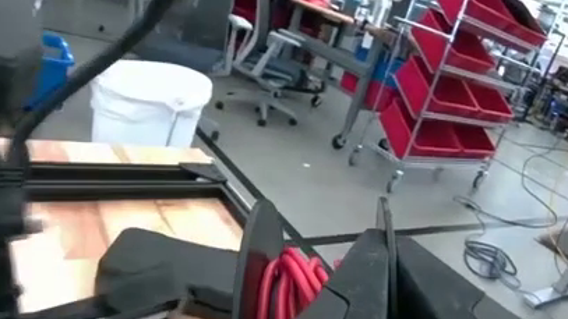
sensor-to-pixel x=526, y=300 distance: 2.18 meters
pixel x=131, y=149 distance from viewpoint: 0.80 meters
measured depth of pixel x=203, y=9: 2.98 meters
camera distance pixel x=332, y=27 minus pixel x=246, y=162: 0.97 meters
extra camera distance pixel x=419, y=38 compared to pixel x=144, y=277: 2.77 meters
straight-line distance pixel x=144, y=277 to pixel x=419, y=38: 3.06 meters
